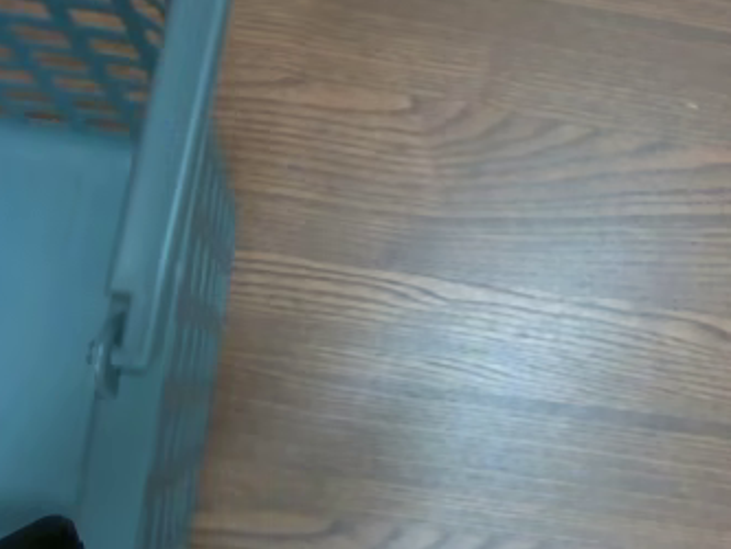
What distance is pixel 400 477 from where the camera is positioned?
45.3cm

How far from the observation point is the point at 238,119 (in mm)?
495

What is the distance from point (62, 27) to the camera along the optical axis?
33.9 cm

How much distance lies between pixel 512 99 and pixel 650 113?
0.328 ft

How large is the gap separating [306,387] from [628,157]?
0.27m

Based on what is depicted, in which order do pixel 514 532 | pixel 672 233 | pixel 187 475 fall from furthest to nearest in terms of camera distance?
pixel 672 233, pixel 514 532, pixel 187 475

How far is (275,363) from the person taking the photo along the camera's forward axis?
467 millimetres

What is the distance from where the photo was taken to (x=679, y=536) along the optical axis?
441 millimetres

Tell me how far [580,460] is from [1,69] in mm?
405

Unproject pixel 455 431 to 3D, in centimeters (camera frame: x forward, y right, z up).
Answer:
(45.7, 5.9, -10.2)

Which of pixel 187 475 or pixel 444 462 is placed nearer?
pixel 187 475

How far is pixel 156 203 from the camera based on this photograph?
0.20 m

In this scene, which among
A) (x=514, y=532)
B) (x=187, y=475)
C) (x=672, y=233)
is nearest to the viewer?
(x=187, y=475)

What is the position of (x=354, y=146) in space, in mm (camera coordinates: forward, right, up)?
(491, -6, 86)

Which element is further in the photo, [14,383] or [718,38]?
[718,38]

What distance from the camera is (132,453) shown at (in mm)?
211

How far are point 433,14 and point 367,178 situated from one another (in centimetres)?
12.9

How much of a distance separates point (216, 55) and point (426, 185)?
0.945 feet

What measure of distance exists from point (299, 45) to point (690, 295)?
31.9 cm

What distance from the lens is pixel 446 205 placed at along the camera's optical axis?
48.2 centimetres

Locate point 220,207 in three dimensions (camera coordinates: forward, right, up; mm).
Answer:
(403, -78, 36)

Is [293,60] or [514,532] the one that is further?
[293,60]

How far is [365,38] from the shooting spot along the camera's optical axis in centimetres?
50.4
